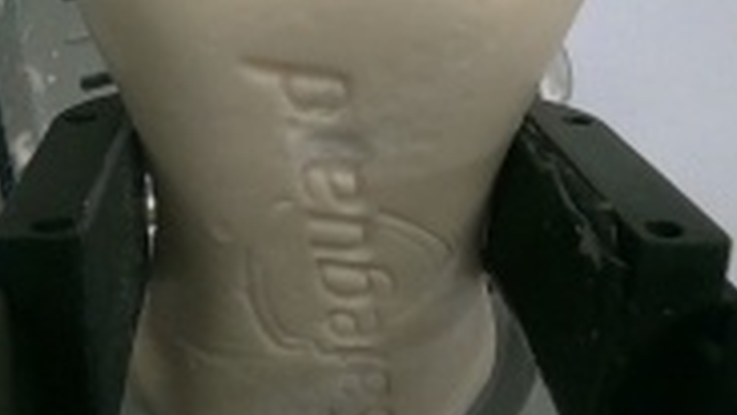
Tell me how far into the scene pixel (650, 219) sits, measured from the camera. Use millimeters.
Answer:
82 millimeters
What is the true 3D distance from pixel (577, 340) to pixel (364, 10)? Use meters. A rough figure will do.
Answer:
0.04 meters
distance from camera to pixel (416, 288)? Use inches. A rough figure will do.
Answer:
4 inches
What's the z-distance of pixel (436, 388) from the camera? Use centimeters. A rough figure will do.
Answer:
10 centimeters
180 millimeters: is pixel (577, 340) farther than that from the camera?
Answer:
no
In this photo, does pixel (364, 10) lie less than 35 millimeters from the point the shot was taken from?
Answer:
no
